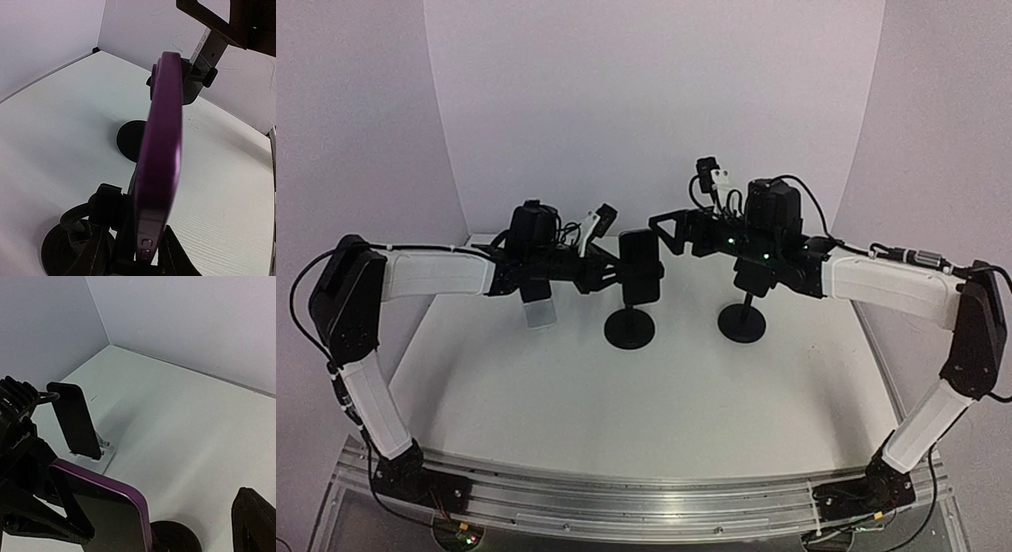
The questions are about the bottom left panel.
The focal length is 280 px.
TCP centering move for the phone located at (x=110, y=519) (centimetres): right by 0.0, down by 6.5
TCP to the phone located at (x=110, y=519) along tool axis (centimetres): 4.2
